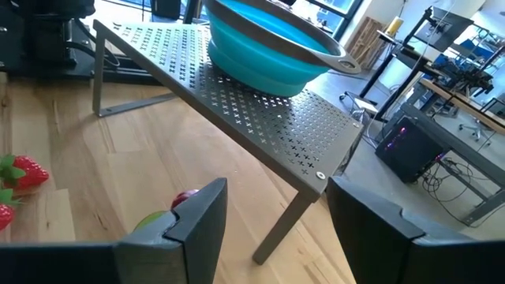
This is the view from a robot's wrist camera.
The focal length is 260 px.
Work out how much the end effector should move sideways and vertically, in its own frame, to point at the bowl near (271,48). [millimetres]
2 mm right, 53 mm up.
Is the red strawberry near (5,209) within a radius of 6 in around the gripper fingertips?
No.
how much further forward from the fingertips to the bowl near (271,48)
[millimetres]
171 mm.
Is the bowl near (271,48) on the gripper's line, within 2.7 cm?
No.
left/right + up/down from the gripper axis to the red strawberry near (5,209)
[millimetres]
225 mm left, 74 mm down.
